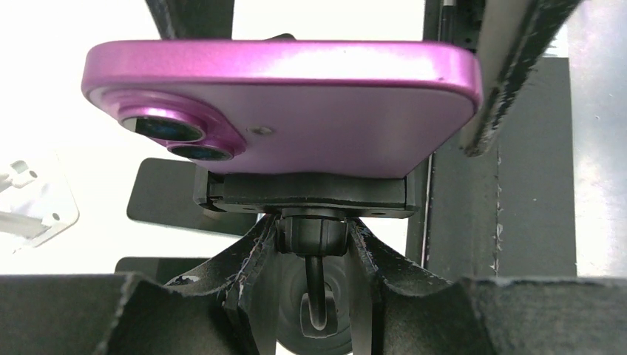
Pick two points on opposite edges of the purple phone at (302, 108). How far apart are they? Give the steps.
Physical size ≈ 6.7 cm
Edges: (96, 106), (475, 111)
Size in the image = √((475 − 96)² + (111 − 106)²) = 379 px
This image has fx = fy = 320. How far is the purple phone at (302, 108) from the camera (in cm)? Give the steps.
Depth = focal length × physical size ÷ size in the image = 320 × 6.7 ÷ 379 = 5.7 cm
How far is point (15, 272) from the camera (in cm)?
33.8
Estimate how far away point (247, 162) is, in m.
0.09
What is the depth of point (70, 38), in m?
0.41
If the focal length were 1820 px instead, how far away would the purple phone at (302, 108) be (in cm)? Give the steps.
Depth = focal length × physical size ÷ size in the image = 1820 × 6.7 ÷ 379 = 32.2 cm
